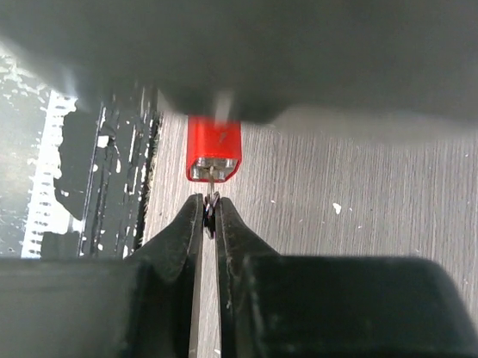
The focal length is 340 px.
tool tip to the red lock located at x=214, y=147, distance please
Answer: approx. 4.3 centimeters
